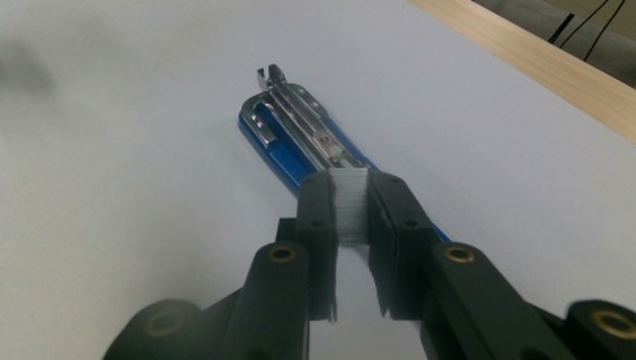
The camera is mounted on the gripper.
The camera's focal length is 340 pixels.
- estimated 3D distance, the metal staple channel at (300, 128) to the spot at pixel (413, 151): 9 centimeters
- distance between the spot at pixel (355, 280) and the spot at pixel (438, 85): 19 centimeters
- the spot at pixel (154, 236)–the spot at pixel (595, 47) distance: 163 centimeters
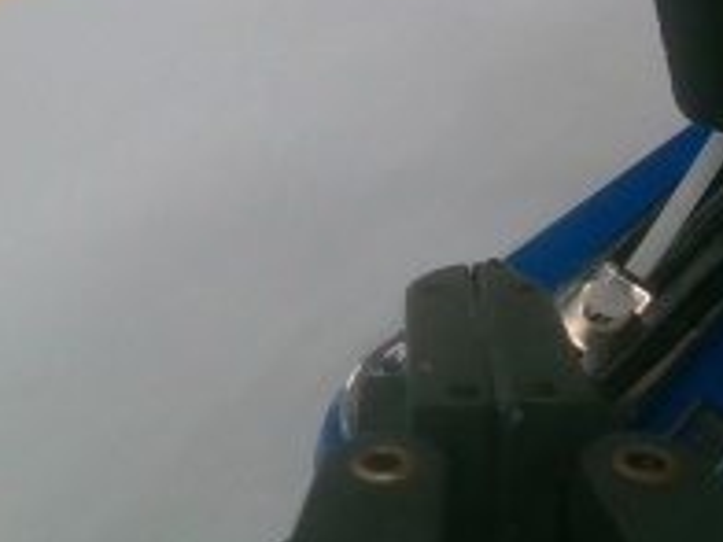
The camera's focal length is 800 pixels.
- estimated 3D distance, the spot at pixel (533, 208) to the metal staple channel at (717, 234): 5 centimeters
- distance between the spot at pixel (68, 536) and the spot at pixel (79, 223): 7 centimeters
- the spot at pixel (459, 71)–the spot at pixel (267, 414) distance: 11 centimeters
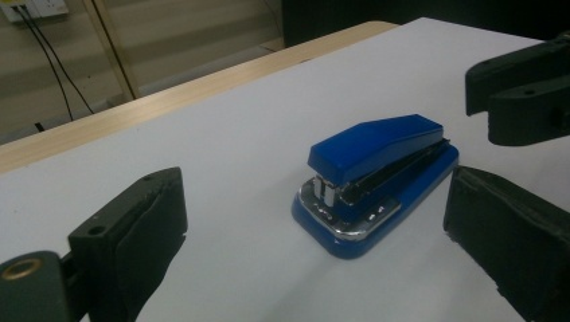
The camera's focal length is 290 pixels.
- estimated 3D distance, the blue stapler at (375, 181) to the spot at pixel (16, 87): 132 centimeters
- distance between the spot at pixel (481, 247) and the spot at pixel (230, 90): 30 centimeters
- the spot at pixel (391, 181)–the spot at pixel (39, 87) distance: 132 centimeters
